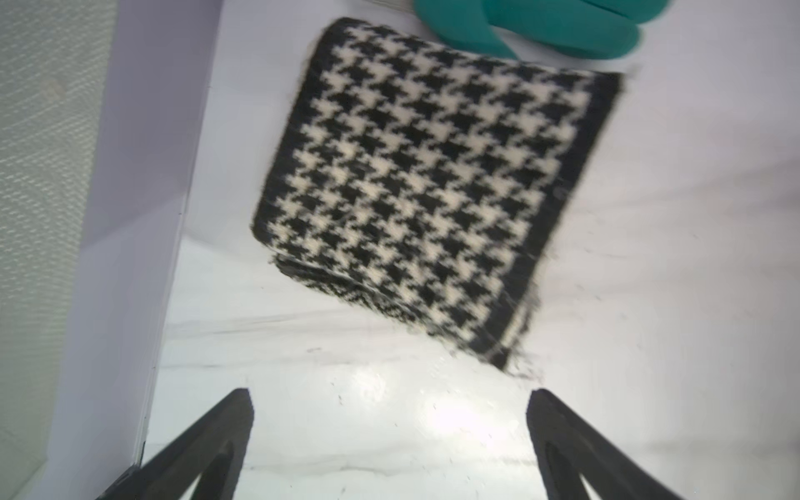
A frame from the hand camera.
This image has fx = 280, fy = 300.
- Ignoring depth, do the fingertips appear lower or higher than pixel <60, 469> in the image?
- Higher
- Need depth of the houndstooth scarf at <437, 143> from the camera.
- 189 mm
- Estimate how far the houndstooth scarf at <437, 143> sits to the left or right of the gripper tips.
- Right by 28 mm
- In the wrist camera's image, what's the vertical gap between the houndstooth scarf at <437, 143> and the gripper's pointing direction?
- Up by 61 mm
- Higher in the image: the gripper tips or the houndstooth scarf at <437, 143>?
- The houndstooth scarf at <437, 143>
